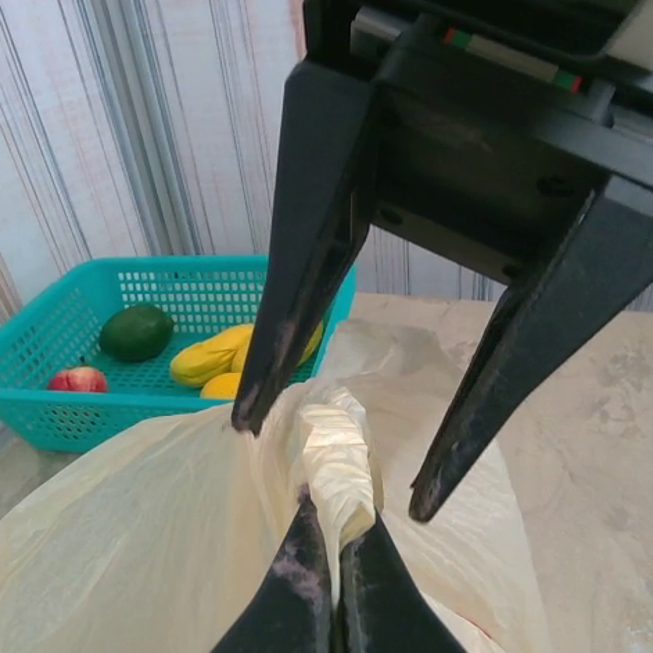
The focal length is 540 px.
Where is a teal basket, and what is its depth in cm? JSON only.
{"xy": [211, 293], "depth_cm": 65.6}
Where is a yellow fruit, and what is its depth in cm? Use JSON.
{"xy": [223, 386], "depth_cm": 50.8}
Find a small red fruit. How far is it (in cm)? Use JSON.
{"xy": [81, 379], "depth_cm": 55.4}
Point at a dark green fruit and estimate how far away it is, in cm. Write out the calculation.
Position in the image: (136, 333)
Edge pixels: (114, 356), (160, 310)
Size in the image = sqrt((160 - 114)**2 + (356 - 310)**2) = 65 px
Actual size ~ 7.6 cm
Distance = focal length * actual size / size in the image = 540 * 7.6 / 65 = 63.1 cm
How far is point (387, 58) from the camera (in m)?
0.114
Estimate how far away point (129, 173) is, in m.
0.777
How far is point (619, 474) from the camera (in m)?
0.450
